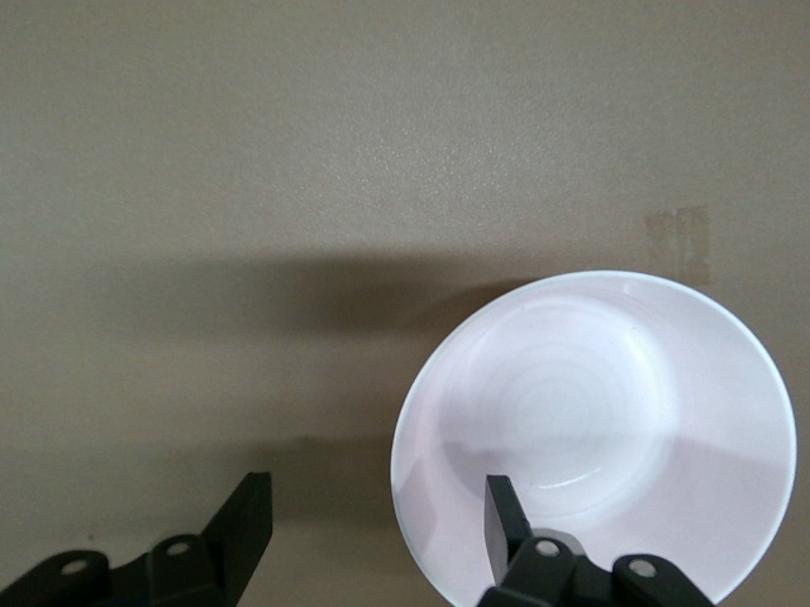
How far do the fingertips need to slide left or right to match up with the pink bowl near 608,416? In mm, please. Number only. Count right as positive.
85

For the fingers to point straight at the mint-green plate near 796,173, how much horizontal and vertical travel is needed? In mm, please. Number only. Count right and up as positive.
No mint-green plate in view

